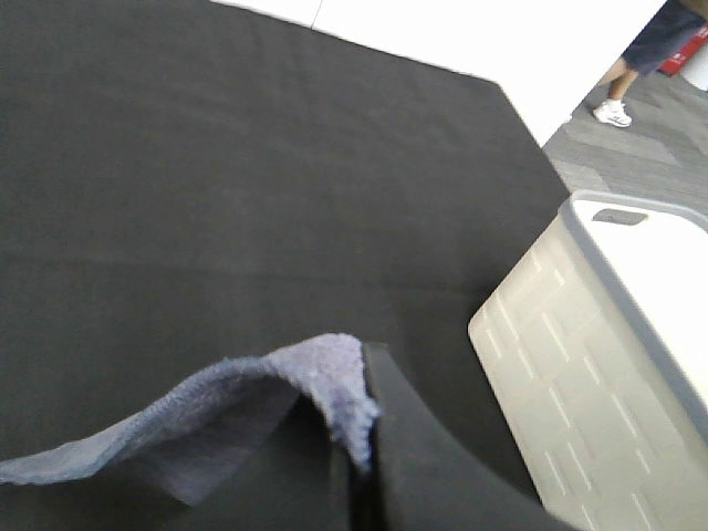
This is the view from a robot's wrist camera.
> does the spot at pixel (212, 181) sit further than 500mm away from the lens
yes
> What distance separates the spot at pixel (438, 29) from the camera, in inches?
45
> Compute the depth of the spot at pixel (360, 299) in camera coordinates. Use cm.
61
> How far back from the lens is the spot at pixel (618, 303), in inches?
18
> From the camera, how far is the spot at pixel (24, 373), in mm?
418
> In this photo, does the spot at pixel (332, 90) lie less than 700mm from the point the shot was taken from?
no
